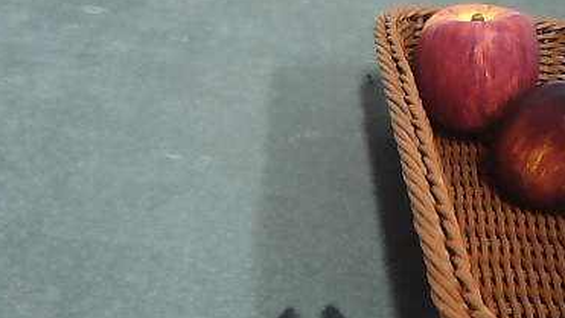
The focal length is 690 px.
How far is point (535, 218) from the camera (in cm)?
34.5
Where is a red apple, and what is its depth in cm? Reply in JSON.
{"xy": [478, 64], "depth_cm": 36.5}
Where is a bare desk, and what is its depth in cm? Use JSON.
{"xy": [57, 193], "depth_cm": 33.0}
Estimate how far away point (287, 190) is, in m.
0.354
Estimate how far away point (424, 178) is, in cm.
27.3
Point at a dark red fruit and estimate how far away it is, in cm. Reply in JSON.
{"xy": [555, 143], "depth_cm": 32.2}
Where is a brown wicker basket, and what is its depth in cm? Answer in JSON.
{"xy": [453, 254], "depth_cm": 23.4}
